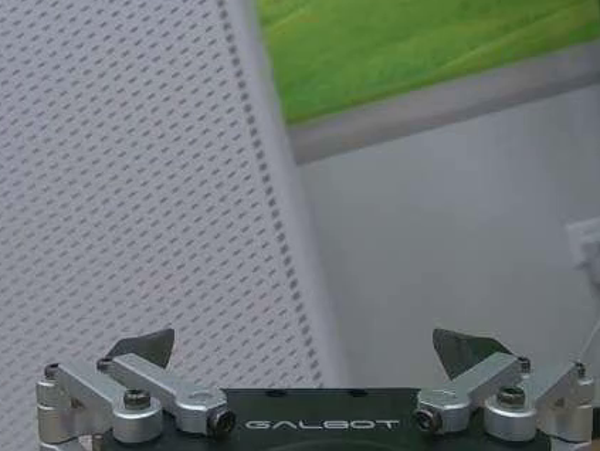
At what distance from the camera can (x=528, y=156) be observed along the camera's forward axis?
3.682ft

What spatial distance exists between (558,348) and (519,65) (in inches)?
22.40

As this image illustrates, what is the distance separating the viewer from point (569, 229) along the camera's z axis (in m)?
1.125

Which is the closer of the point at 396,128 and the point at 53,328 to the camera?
the point at 53,328

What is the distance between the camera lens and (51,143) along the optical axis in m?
0.644

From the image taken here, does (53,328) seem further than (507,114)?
No

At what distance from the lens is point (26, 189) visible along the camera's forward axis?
0.649 meters

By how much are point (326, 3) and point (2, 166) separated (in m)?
0.734

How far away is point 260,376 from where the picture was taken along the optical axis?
650mm

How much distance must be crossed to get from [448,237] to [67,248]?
758mm

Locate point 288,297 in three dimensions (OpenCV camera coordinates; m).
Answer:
(-0.014, 0.082, 0.643)

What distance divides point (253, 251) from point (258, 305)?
2.46 inches

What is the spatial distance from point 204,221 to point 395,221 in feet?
1.936

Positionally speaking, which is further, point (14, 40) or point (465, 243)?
point (465, 243)

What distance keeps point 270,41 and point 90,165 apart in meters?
0.595

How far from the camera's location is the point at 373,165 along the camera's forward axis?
1.142 m

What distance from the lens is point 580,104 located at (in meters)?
1.108

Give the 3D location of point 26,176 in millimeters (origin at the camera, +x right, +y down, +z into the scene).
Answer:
(-326, -58, 648)

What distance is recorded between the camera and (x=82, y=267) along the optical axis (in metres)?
0.651

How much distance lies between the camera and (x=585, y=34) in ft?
3.602

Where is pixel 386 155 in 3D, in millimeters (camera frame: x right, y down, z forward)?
(174, -143, 1139)
